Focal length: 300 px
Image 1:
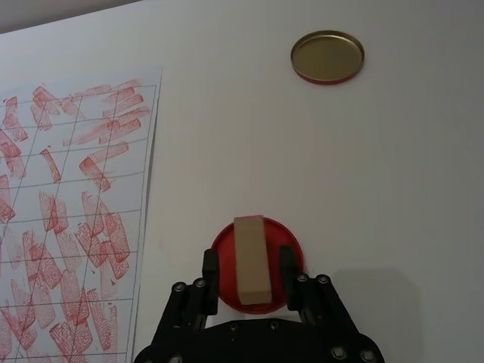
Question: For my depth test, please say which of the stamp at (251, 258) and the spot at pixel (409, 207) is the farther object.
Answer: the spot at pixel (409, 207)

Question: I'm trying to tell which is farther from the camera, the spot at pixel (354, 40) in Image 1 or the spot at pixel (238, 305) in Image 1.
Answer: the spot at pixel (354, 40) in Image 1

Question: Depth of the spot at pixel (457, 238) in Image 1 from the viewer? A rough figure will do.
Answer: around 8 inches

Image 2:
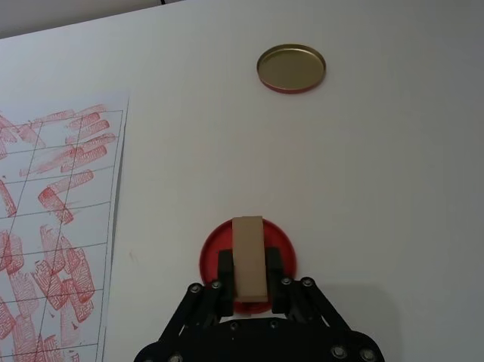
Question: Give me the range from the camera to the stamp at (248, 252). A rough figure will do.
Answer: around 6 inches

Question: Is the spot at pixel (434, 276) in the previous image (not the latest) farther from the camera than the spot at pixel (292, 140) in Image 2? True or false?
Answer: false

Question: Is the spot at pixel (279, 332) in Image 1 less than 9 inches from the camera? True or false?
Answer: true

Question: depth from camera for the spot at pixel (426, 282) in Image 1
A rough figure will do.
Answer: around 7 inches

